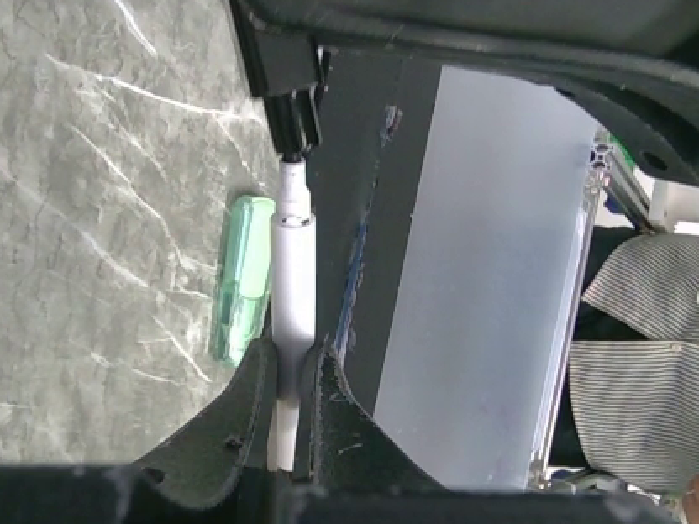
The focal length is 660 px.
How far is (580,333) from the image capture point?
1.00m

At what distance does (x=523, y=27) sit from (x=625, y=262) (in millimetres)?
923

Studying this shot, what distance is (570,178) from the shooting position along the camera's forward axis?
2.424 ft

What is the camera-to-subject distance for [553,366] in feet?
2.54

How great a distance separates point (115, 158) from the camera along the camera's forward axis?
10.37 inches

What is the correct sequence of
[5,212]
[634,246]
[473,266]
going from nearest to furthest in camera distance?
[5,212] < [473,266] < [634,246]

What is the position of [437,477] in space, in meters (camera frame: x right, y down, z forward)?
(0.075, 0.184, 0.559)

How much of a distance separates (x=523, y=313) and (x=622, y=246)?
0.39 meters

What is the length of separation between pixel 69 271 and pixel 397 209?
23.5 cm

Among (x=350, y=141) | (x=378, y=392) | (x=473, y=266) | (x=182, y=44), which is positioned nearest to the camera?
(x=182, y=44)

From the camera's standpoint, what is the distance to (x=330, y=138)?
37.2 cm

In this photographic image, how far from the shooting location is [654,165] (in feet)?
0.55

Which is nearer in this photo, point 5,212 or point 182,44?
point 5,212

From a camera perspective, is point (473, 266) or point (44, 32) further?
point (473, 266)

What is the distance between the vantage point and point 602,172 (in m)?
0.79

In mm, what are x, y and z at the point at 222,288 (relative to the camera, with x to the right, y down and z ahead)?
(-62, 13, 319)

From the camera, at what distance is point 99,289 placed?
0.27 m

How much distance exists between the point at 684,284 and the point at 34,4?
904 millimetres

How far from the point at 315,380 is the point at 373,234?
1.006 feet

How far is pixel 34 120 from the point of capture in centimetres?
23.3

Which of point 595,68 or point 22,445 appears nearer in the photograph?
point 595,68

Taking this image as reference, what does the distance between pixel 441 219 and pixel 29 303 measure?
31.9 centimetres

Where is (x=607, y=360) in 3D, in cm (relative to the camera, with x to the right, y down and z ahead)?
(38.0, 14.6, 97.8)
